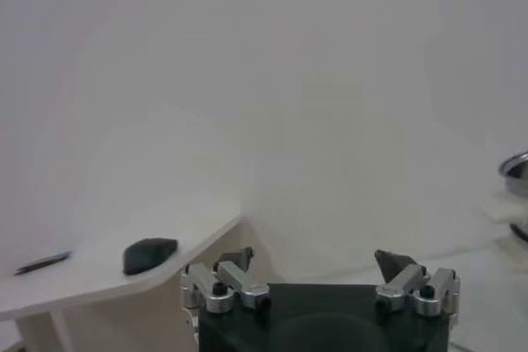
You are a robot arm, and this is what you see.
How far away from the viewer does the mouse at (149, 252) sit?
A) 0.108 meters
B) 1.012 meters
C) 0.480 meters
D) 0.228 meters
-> C) 0.480 meters
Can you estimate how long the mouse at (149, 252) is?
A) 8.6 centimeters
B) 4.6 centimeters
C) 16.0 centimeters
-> A) 8.6 centimeters
